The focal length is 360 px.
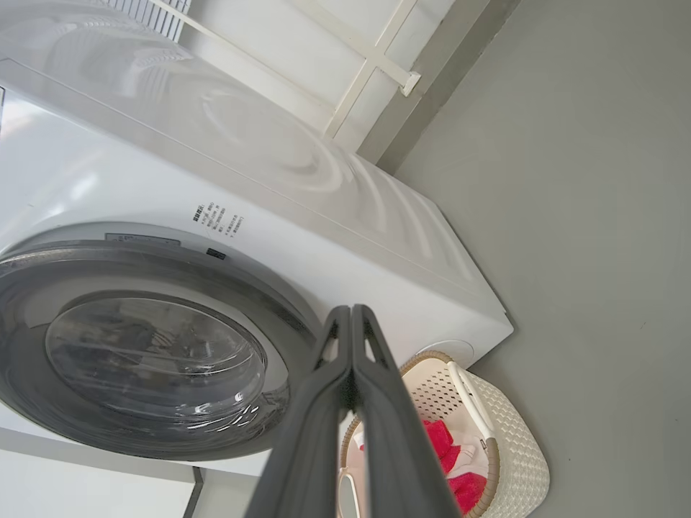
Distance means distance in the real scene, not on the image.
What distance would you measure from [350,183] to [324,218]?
0.552 feet

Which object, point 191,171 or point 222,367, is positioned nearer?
point 191,171

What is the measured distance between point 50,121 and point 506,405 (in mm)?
574

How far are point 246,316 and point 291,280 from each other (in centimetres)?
6.7

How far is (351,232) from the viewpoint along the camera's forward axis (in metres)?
0.449

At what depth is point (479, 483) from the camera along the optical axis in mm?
440

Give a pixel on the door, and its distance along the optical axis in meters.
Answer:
(8,375), 0.437 meters

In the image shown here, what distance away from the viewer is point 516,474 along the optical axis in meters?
0.362

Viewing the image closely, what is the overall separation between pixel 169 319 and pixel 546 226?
0.570m

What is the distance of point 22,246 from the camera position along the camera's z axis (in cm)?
36.9

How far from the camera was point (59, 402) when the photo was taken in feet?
1.649

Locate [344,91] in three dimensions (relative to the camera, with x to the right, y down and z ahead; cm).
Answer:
(-0.3, -54.2, 113.7)

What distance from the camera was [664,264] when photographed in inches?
15.17

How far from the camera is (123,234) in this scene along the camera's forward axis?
14.27 inches

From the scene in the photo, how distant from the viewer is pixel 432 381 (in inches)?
20.85

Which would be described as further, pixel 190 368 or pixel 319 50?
pixel 319 50

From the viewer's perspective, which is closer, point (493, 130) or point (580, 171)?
point (580, 171)

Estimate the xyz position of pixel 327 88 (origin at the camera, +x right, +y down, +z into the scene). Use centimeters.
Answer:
(-5.7, -54.9, 113.1)
